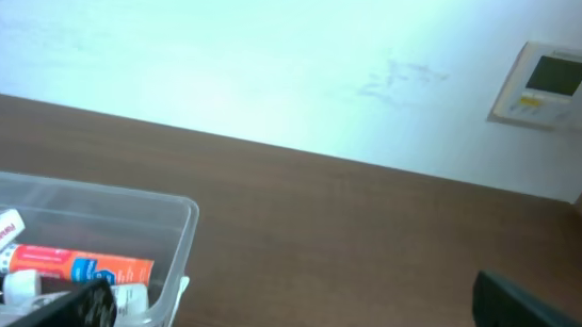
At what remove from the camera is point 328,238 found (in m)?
0.46

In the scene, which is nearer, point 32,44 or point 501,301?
point 501,301

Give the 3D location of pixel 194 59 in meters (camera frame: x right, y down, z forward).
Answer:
(-0.166, -0.179, 0.590)

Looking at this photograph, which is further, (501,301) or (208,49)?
(208,49)

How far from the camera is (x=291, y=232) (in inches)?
17.77

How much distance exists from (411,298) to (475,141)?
360 mm

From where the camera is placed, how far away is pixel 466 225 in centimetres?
54.3

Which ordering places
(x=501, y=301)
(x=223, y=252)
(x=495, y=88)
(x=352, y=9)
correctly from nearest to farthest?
(x=501, y=301) → (x=223, y=252) → (x=352, y=9) → (x=495, y=88)

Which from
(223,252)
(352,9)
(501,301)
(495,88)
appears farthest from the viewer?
(495,88)

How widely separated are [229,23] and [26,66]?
39.3cm

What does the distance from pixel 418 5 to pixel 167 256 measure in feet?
1.62

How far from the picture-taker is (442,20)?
536 millimetres

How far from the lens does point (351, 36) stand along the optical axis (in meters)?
0.56

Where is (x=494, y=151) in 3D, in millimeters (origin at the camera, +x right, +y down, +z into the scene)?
(366, -21, 634)

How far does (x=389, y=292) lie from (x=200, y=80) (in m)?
0.45

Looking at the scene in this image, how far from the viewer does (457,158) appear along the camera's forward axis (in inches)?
25.40

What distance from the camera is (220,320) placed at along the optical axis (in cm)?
32.2

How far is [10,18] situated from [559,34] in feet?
2.91

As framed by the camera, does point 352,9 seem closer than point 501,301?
No

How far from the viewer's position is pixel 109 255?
323 mm

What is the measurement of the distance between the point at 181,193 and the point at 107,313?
0.41 meters

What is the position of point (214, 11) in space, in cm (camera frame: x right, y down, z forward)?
(-12.2, -24.3, 55.1)

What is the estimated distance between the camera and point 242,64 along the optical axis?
1.933 ft
